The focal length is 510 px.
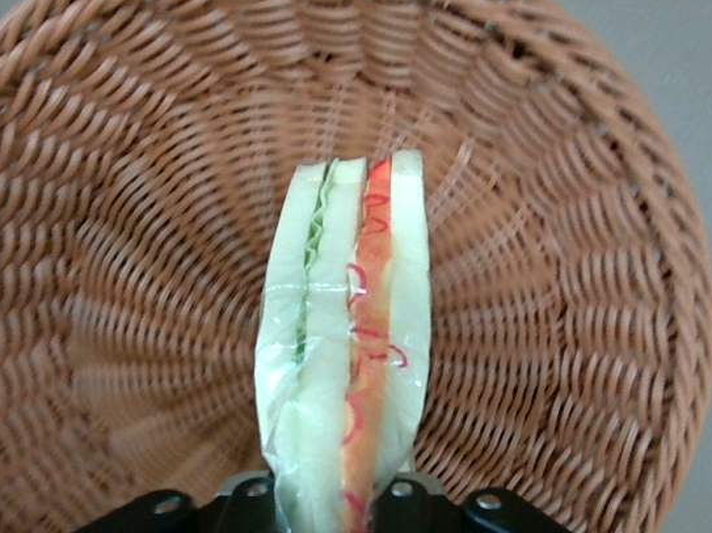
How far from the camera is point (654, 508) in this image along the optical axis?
178mm

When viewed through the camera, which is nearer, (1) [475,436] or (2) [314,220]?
(2) [314,220]

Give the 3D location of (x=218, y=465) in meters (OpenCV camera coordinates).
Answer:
(-0.062, 0.091, 0.229)

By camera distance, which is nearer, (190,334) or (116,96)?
(116,96)

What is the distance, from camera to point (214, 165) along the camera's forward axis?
0.705ft

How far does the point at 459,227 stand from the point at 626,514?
0.126 metres

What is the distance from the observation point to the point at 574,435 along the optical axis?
8.15 inches

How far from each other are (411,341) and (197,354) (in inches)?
4.53

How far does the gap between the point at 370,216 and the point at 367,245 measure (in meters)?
0.012

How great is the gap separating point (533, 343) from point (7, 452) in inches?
8.74

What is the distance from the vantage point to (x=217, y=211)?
21.5 centimetres

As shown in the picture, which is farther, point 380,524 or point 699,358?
point 699,358

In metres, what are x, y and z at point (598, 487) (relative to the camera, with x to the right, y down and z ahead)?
(0.097, 0.088, 0.194)

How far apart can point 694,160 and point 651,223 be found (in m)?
0.065

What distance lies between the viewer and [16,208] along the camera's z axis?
0.660 ft

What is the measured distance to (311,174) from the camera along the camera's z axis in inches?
7.24

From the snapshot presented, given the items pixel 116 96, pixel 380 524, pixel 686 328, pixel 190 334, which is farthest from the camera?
pixel 190 334

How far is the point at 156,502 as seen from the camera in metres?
0.111

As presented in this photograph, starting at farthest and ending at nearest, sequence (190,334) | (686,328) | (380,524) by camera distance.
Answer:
(190,334) → (686,328) → (380,524)

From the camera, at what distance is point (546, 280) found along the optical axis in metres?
0.211

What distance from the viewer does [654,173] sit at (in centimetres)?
16.4

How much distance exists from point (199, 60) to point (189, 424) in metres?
0.152

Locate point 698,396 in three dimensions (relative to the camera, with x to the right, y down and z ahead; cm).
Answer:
(12.1, 4.6, 17.2)
